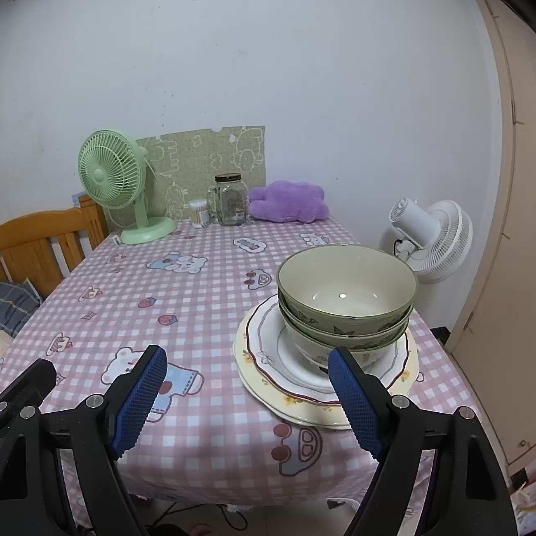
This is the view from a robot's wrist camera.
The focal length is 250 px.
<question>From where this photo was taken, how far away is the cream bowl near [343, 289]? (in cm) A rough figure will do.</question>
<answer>Looks like 26 cm.</answer>
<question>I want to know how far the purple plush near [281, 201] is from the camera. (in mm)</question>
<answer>It's 675 mm away.</answer>
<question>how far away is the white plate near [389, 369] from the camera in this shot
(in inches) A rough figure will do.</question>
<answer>Around 8 in.</answer>
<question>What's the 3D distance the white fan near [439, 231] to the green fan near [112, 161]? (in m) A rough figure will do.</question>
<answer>I get 0.90 m.</answer>
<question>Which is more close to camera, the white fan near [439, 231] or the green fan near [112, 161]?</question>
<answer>The green fan, it seems.</answer>
